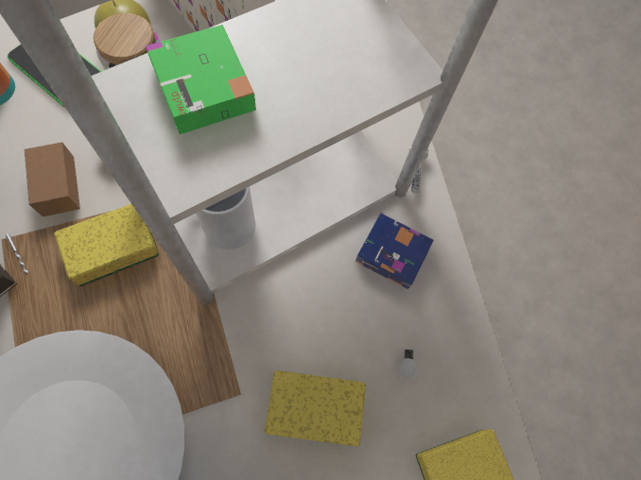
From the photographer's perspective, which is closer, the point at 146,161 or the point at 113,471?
the point at 146,161

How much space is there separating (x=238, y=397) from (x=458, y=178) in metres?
1.102

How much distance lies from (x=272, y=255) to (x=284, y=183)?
0.347 ft

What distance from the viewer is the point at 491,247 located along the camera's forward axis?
143.2 cm

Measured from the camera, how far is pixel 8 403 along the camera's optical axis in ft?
1.910

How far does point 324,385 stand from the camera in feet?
1.925

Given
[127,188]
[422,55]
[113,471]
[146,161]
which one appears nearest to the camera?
[127,188]

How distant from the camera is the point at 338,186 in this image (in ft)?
2.292

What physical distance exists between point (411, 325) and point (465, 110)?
1.137m

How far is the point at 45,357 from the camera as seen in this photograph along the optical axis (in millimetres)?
597

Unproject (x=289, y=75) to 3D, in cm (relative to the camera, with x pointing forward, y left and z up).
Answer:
(48.2, 2.9, 15.7)

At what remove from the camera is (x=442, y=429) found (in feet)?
1.986

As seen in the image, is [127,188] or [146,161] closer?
[127,188]

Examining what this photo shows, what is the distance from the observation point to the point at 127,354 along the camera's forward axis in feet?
1.969

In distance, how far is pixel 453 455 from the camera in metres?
0.562

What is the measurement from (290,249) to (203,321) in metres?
0.144

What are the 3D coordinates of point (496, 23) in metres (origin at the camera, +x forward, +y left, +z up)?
(1.738, -0.610, 0.750)

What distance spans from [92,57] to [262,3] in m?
0.314

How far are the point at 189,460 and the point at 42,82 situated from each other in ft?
1.868

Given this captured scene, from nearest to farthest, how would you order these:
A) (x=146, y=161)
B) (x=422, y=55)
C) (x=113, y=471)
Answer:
(x=146, y=161), (x=422, y=55), (x=113, y=471)

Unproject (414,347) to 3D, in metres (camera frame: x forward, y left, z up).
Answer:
(0.639, -0.120, -0.137)

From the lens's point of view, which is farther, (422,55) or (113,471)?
(113,471)

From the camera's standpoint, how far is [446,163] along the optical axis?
4.997 feet
